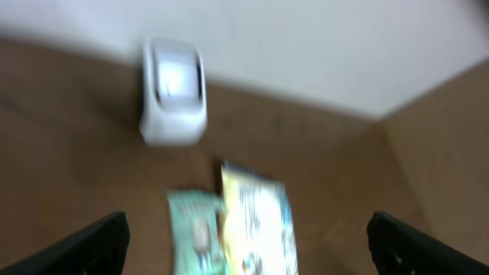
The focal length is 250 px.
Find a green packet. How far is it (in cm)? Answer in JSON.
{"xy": [195, 205], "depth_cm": 32.5}
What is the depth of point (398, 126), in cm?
83.4
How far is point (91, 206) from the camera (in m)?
0.287
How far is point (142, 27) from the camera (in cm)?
36.1
